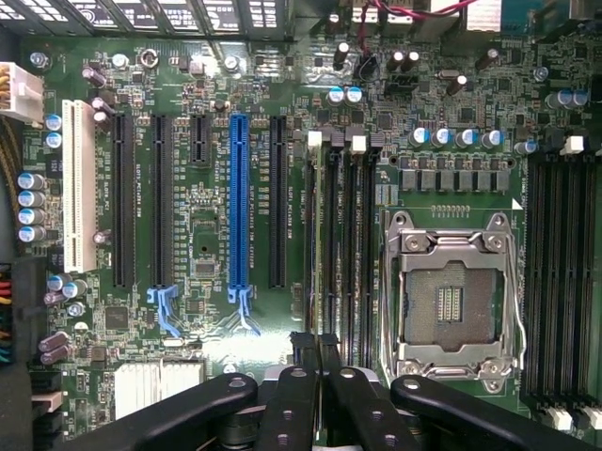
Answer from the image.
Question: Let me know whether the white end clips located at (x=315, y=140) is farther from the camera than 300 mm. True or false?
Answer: false

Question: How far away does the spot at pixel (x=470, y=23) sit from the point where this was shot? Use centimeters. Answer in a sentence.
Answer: The z-distance from the camera to the spot at pixel (x=470, y=23) is 17.3 cm.

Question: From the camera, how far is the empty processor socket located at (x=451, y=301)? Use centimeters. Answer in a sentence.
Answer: The depth of the empty processor socket located at (x=451, y=301) is 20.5 cm.

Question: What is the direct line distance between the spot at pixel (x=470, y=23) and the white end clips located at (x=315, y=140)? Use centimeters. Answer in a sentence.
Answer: The straight-line distance between the spot at pixel (x=470, y=23) and the white end clips located at (x=315, y=140) is 9.1 cm.

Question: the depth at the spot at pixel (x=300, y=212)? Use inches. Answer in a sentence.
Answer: The spot at pixel (x=300, y=212) sits 8.0 in from the camera.

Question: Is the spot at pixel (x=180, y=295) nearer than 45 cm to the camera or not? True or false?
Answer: true

